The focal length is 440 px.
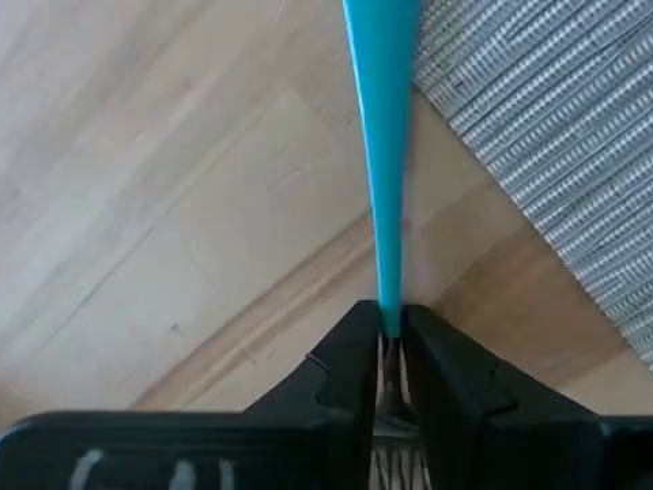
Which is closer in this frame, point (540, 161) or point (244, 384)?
point (540, 161)

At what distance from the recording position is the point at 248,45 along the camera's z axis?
0.09 meters

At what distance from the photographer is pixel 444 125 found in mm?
85

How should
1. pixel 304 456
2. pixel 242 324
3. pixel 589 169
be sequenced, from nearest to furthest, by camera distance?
pixel 304 456 < pixel 589 169 < pixel 242 324

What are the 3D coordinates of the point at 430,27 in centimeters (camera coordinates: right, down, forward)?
(1.9, -4.0, 7.9)

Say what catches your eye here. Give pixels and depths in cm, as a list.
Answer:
- grey mat [627,177]: 8.3 cm
- teal utensil [378,150]: 8.8 cm

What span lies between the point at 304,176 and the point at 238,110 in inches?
0.71

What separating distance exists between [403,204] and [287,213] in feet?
0.08

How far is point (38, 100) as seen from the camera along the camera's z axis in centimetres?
9.4

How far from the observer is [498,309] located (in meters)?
0.10

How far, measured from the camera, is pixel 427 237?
0.09 m

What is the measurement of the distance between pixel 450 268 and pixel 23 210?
0.317 feet

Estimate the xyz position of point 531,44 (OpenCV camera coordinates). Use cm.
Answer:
(3.7, -3.7, 7.8)

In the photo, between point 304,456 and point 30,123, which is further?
point 30,123

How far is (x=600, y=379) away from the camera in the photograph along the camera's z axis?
10.0cm

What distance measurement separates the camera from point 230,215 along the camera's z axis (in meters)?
0.10

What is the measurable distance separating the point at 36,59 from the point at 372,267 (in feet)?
0.26

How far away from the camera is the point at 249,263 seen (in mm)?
101
